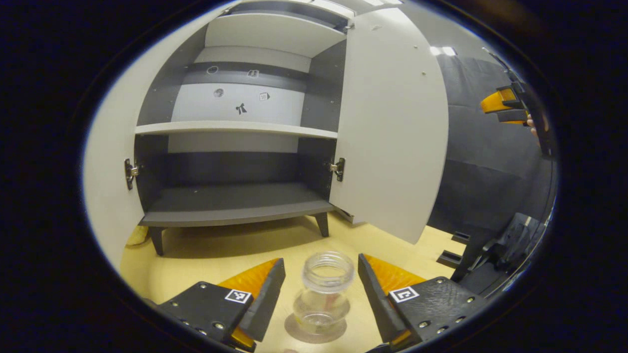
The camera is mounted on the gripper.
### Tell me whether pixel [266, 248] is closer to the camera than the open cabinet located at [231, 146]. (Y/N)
Y

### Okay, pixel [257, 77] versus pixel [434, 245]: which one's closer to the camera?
Pixel [434, 245] sits closer.

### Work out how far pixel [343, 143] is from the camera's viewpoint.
Maybe 36.9 centimetres.

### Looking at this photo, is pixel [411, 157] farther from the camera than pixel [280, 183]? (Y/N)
N

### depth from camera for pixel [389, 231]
Roughly 25.9 centimetres.

